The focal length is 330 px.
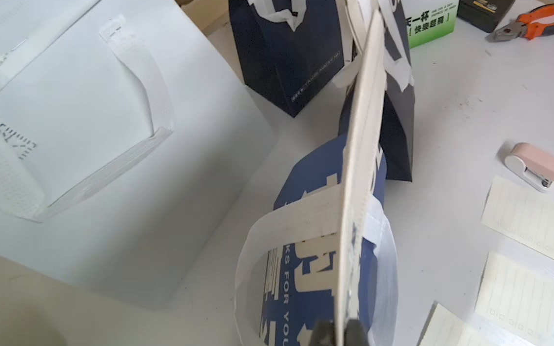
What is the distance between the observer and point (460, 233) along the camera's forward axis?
354mm

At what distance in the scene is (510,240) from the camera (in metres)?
0.339

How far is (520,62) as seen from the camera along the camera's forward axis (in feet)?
1.438

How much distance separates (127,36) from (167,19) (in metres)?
0.038

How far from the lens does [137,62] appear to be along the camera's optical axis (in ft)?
1.017

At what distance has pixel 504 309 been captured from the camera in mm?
314

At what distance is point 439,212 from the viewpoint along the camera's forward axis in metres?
0.368

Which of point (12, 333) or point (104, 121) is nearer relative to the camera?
point (104, 121)

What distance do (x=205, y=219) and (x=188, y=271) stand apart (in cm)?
5.6

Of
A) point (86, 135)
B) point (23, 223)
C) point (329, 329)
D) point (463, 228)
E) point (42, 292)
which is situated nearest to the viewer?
point (329, 329)

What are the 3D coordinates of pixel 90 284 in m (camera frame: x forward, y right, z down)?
(0.316, -0.151, 0.087)

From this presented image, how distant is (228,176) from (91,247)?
0.144m

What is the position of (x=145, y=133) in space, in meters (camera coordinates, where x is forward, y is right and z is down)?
(0.324, -0.115, -0.035)

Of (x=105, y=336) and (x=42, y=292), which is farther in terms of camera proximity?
(x=42, y=292)

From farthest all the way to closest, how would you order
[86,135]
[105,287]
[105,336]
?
1. [105,336]
2. [105,287]
3. [86,135]

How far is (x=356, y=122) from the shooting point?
0.081 meters

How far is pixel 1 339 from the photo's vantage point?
40.0 centimetres

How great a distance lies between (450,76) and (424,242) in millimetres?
248

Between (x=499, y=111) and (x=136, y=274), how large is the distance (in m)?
0.479

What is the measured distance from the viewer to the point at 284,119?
0.460 metres

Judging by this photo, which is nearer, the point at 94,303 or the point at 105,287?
the point at 105,287

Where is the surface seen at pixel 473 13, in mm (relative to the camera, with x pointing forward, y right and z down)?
(474, 324, -247)

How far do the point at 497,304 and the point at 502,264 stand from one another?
4.1 centimetres
